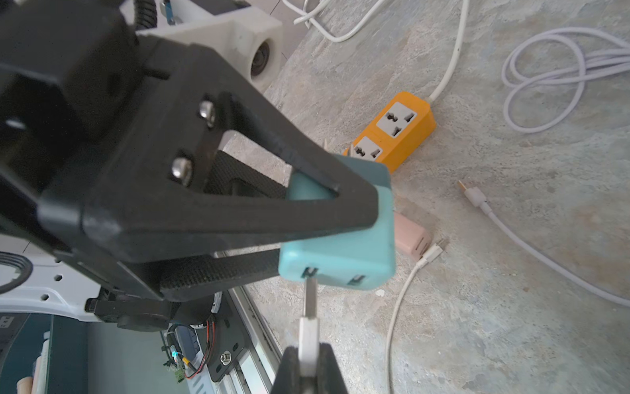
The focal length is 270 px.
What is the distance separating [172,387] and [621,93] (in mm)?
588

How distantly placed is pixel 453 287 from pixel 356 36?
1.259 feet

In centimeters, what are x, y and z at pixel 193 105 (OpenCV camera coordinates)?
(-3.8, -2.6, 8.3)

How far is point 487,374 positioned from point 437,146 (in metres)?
0.202

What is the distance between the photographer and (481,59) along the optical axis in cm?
31.1

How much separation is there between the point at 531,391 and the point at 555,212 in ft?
0.420

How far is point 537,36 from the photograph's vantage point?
0.273 m

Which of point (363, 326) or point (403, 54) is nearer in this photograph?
point (363, 326)

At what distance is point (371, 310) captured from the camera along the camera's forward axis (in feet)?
0.895

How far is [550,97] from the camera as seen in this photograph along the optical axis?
0.260 meters

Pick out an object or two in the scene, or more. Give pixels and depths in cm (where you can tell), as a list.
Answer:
- pink charger (412, 235): 23.9 cm
- coiled lavender cable (556, 73)
- white USB plug (308, 335): 8.7 cm
- teal USB charger (350, 256): 9.8 cm
- orange power strip (395, 131): 30.4 cm

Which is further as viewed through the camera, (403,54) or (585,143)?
(403,54)

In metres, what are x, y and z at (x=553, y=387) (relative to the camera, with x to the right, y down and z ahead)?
(0.166, 0.123, 0.189)

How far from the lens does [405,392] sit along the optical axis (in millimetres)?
233

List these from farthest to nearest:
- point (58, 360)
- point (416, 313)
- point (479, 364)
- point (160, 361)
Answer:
point (58, 360), point (160, 361), point (416, 313), point (479, 364)

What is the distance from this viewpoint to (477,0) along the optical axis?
1.124 ft

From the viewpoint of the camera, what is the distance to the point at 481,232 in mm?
247

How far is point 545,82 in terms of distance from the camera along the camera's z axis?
0.251 metres
